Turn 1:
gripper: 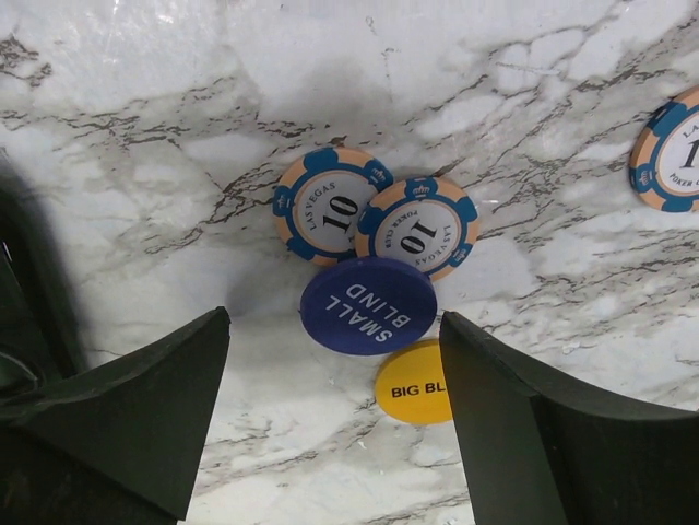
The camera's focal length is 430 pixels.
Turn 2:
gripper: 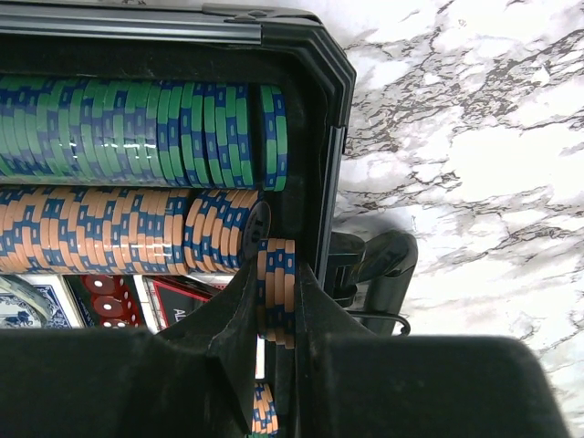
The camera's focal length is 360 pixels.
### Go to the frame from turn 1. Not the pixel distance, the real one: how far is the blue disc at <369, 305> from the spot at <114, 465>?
8.8 cm.

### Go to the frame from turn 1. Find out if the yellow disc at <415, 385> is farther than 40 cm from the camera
No.

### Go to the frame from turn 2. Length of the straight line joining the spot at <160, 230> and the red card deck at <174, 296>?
4.8 cm.

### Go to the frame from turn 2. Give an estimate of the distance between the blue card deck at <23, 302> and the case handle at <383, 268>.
17.8 cm.

